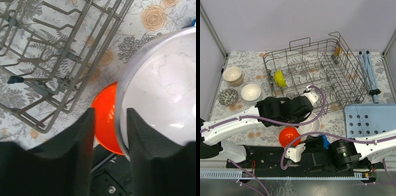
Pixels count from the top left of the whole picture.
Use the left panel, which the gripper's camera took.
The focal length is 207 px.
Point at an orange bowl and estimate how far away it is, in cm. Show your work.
Position in the image: (106, 124)
Edges: (103, 88), (109, 150)
Size in the image = √((109 − 103)² + (150 − 88)²) = 62 px
True size ≈ 9.6 cm
Distance from the camera = focal length × true size / size in the image = 207 × 9.6 / 62 = 32.1 cm
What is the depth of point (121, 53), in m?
0.364
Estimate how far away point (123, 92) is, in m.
0.121
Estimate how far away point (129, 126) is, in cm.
11.7
